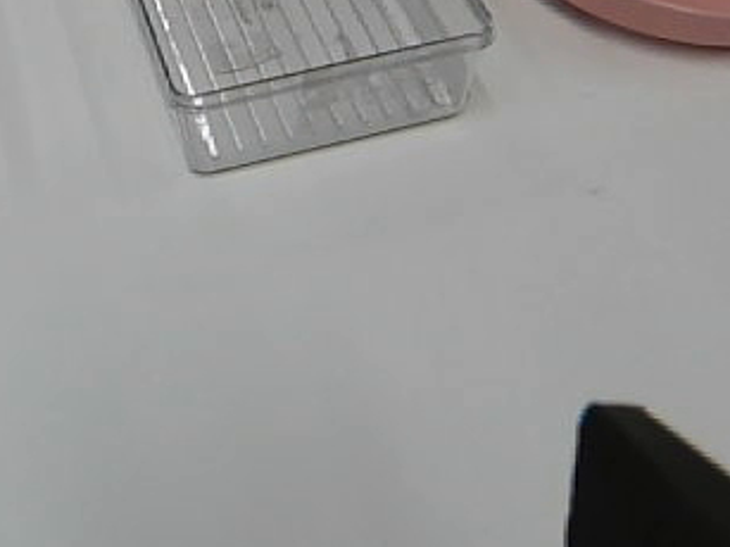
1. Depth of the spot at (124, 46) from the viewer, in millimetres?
515
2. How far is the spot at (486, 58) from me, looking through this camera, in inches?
20.6
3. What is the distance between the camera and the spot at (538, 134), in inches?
19.6
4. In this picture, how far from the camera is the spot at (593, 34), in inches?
21.1
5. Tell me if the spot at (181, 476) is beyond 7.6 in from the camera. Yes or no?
yes
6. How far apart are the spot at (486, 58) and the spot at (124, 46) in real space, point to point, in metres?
0.162
